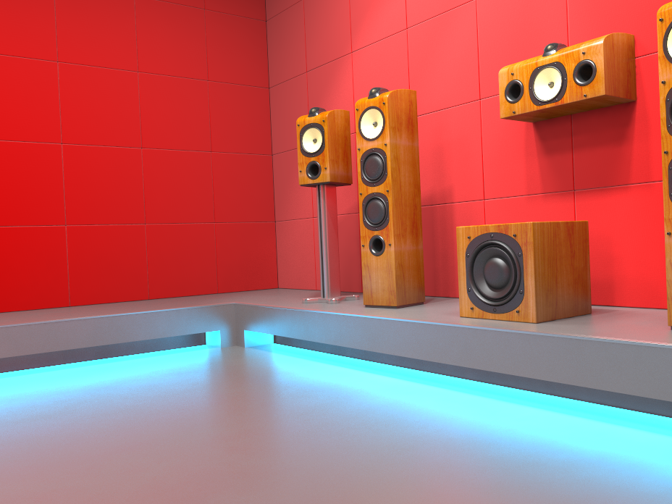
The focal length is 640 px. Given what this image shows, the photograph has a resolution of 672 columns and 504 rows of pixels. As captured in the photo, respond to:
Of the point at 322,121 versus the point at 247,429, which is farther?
the point at 322,121

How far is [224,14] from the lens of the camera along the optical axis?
15.1 feet

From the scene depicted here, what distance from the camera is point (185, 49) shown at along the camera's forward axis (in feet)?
14.5

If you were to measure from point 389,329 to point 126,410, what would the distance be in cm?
106

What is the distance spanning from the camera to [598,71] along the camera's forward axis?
2455mm

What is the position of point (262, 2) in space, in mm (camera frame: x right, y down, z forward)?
(-548, -1858, 4783)

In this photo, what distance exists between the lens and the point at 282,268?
476cm

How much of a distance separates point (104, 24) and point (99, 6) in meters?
0.11

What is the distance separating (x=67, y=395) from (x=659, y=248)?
243cm

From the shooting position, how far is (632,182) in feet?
8.55

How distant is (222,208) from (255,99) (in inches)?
34.0

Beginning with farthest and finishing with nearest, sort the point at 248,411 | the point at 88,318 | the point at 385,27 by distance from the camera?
the point at 385,27
the point at 88,318
the point at 248,411

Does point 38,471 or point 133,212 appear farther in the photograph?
point 133,212

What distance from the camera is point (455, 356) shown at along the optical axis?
235cm

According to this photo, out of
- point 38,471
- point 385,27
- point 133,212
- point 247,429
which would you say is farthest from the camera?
point 133,212

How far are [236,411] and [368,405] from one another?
0.46 metres

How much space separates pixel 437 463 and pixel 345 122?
7.53 feet

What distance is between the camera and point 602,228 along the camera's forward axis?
272 centimetres

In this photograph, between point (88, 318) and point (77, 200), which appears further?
point (77, 200)

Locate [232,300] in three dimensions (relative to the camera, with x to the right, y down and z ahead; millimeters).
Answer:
(-629, 293, 3904)

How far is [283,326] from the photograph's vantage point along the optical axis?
3291 millimetres

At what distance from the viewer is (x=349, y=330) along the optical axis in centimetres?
285

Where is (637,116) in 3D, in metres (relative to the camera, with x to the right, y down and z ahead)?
(1.20, -0.54, 2.58)
